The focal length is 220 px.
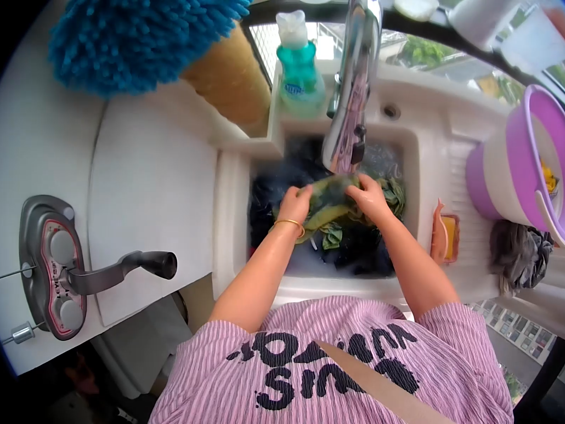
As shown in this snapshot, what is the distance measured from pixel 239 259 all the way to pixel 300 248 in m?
0.166

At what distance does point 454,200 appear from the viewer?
0.448 meters

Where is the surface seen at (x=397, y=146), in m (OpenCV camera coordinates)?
(0.316, -0.184, 0.524)

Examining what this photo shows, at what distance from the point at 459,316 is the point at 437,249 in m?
0.223

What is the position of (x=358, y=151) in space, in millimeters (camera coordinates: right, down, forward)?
(80, -65, 216)

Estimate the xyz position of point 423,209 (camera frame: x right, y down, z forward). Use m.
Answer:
(0.343, -0.007, 0.453)

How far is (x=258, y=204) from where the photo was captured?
578mm

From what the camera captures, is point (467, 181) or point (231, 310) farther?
point (467, 181)

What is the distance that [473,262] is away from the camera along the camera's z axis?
42.1cm

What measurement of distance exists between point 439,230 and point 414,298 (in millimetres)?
201

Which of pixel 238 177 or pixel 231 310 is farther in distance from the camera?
pixel 238 177

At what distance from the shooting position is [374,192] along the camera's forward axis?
0.445 metres

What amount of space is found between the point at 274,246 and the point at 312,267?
204mm

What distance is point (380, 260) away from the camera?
1.720ft

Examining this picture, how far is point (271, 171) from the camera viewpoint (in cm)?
58.2

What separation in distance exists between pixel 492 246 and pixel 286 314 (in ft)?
2.002

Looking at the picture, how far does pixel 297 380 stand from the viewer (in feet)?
0.606

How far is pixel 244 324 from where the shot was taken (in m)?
0.355

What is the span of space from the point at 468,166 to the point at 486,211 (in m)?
0.132

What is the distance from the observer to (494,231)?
1.291 ft
